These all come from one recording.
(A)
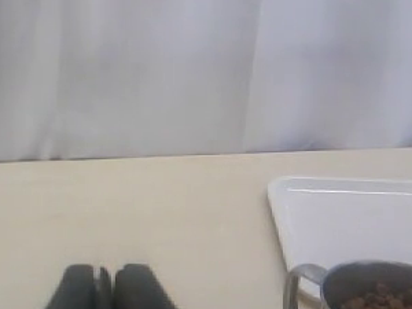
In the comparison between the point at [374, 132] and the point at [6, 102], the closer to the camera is the point at [6, 102].
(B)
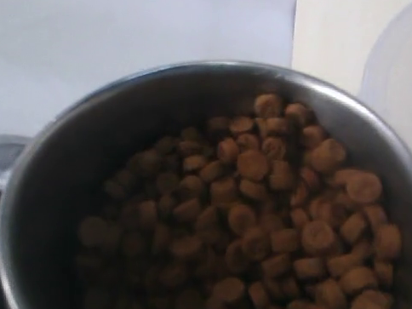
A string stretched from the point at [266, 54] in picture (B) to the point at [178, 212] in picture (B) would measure 0.42 metres.
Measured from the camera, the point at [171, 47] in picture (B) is 0.43 metres away.
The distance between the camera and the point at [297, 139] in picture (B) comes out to 0.10 metres.
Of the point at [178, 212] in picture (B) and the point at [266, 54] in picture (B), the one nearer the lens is the point at [178, 212] in picture (B).
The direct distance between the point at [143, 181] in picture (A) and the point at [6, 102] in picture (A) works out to 0.16 metres.
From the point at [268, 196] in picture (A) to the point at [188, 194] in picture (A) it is 0.07 metres.
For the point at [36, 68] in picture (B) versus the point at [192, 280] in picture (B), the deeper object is the point at [36, 68] in picture (B).
